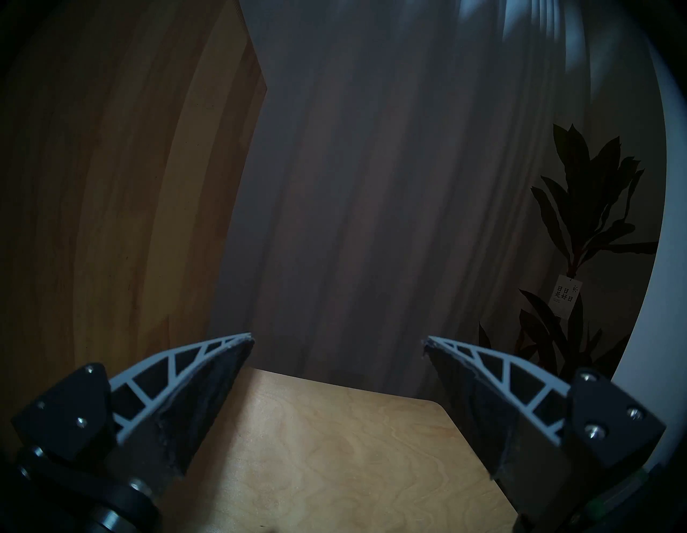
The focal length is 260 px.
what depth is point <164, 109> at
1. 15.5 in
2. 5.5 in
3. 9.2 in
2.
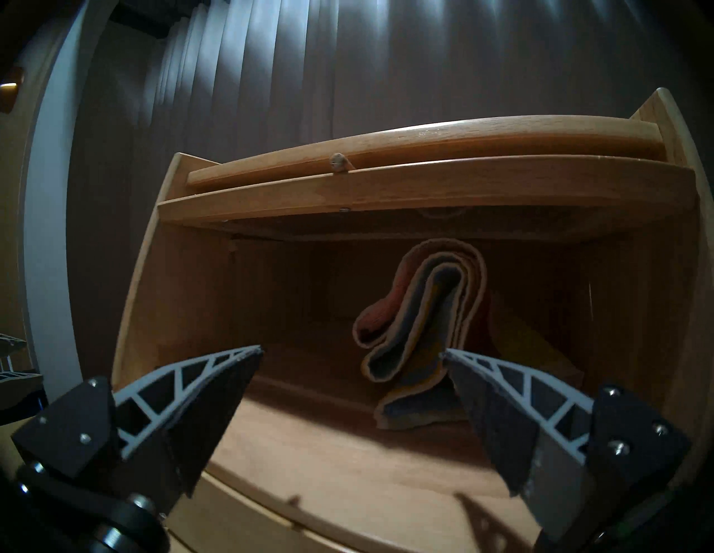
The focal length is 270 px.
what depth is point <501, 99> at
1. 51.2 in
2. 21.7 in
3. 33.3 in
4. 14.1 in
3.
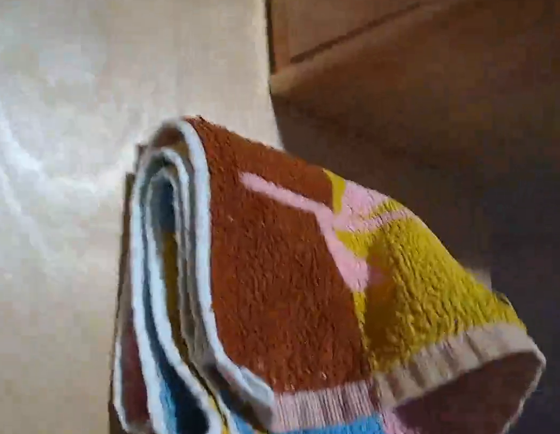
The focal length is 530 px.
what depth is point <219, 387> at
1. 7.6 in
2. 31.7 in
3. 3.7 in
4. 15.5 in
1.
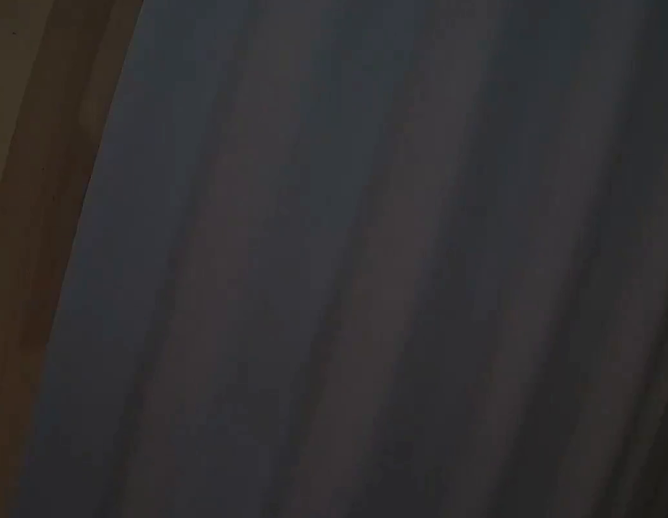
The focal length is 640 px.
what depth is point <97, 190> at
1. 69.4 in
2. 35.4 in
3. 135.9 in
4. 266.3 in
2.
